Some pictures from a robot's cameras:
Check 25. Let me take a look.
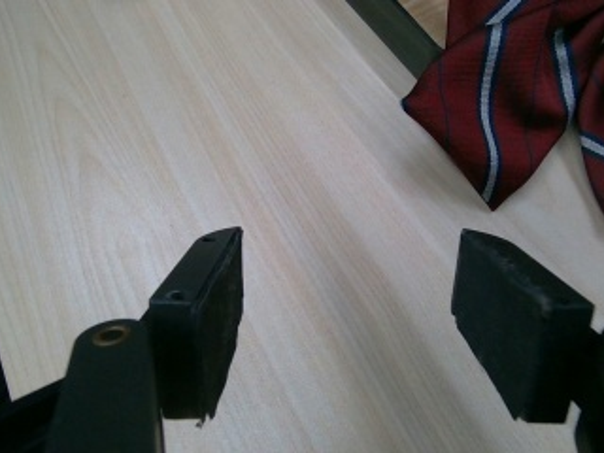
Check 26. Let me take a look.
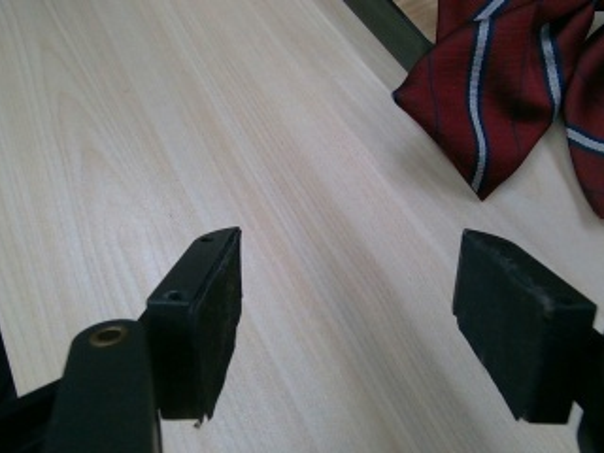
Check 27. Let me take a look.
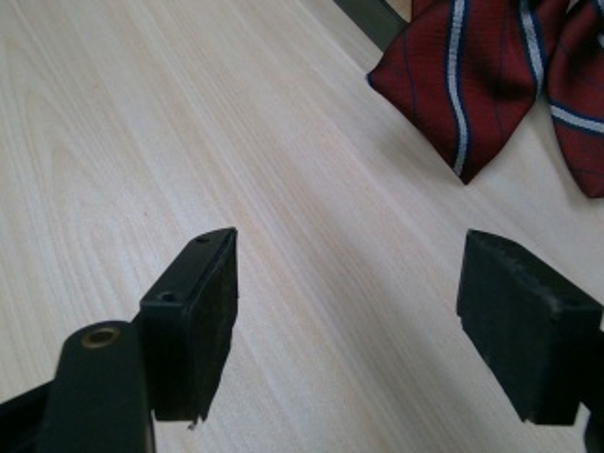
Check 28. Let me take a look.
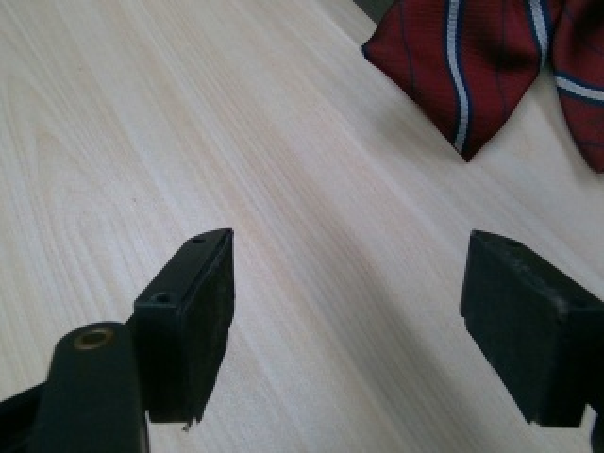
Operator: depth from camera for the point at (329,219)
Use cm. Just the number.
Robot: 16.5
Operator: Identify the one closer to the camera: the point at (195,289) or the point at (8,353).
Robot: point at (195,289)
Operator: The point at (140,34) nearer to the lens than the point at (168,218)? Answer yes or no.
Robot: No.
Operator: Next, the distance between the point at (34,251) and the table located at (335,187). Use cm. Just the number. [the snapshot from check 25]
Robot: 14.8
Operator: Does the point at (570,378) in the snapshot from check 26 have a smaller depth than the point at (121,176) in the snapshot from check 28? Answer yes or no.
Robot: Yes.
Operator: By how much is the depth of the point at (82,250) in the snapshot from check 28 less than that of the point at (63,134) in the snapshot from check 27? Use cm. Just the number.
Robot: 3.0
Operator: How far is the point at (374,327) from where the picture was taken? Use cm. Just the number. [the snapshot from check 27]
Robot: 15.9
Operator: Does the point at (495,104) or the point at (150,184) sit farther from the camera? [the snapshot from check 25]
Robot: point at (150,184)
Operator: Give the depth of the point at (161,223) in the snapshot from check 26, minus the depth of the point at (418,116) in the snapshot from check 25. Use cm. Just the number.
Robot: 4.4
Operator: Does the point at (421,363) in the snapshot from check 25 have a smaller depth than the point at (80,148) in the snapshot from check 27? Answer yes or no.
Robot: Yes.
